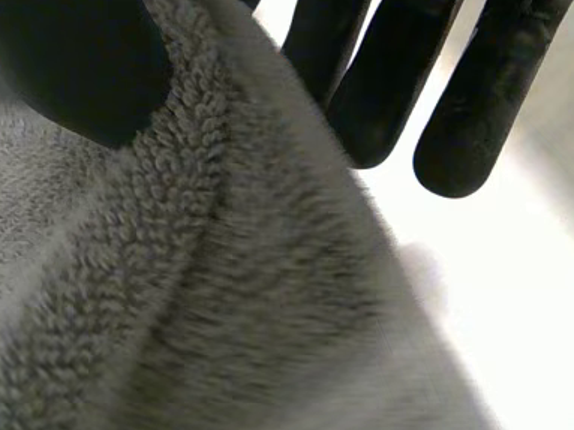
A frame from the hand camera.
Please tell me the depth of point x=519, y=120 as seen from the camera. 0.587m
need distance point x=540, y=277 to point x=522, y=300 0.042m
Is point x=537, y=346 less than 0.2m from the camera? No
I'd like the distance from the camera to point x=555, y=153. 0.564m
